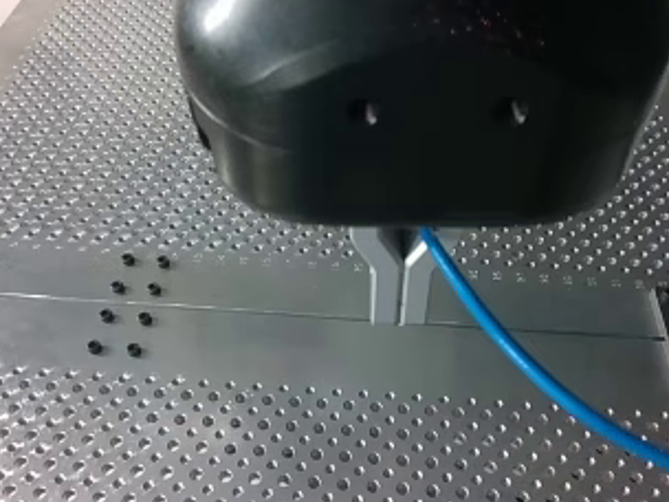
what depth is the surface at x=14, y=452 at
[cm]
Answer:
approx. 46 cm
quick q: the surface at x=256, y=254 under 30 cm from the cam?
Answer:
no
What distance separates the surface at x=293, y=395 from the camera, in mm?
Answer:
approx. 494 mm
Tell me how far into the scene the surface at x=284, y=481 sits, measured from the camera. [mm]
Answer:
approx. 453 mm
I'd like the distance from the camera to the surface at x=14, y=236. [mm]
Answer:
approx. 600 mm
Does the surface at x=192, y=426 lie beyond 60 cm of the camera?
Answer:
no
